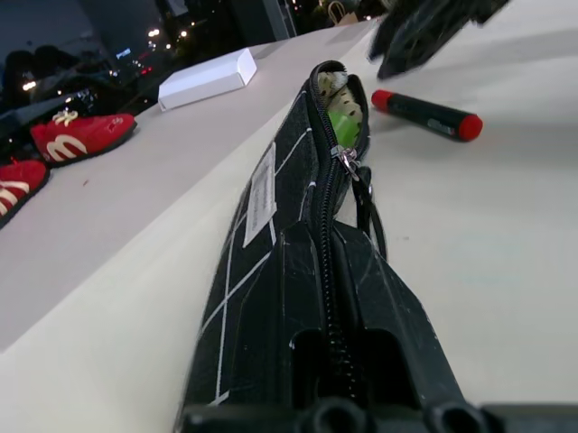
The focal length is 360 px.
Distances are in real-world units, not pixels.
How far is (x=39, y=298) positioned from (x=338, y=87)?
278mm

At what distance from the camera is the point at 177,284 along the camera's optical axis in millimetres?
232

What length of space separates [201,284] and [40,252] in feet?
0.75

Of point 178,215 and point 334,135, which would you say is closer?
point 334,135

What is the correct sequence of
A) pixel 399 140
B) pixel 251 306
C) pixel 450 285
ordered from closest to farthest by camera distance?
1. pixel 251 306
2. pixel 450 285
3. pixel 399 140

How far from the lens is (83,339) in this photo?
22.2cm

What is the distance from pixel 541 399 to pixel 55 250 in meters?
0.38

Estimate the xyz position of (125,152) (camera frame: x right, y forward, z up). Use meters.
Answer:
(-0.242, 0.524, 0.095)

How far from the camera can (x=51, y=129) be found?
0.55 m

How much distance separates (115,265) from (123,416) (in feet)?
0.45

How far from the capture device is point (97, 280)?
0.27m

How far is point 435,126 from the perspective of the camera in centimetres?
26.3

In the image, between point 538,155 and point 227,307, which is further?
point 538,155

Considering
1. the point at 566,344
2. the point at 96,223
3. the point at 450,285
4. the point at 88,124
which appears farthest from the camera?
the point at 88,124

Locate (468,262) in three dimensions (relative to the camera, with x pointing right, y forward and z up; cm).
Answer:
(8.6, 17.0, -2.3)

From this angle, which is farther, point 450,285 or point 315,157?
point 450,285

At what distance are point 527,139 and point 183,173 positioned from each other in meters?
0.31

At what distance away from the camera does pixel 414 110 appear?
283 mm

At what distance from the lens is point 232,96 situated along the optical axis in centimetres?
56.8

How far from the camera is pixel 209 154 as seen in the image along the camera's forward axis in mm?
396

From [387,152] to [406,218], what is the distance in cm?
8.0

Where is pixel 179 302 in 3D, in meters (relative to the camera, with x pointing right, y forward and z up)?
(-0.067, 0.218, -0.053)

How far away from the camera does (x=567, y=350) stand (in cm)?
12.8
